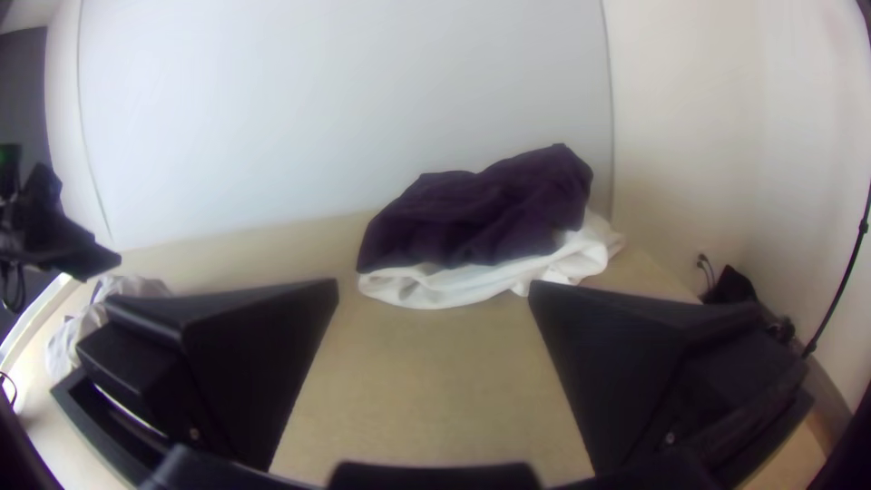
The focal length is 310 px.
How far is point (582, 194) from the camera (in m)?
0.304
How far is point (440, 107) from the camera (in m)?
0.687
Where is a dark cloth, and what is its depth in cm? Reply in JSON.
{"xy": [467, 218], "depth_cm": 30.3}
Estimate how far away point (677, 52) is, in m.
0.636
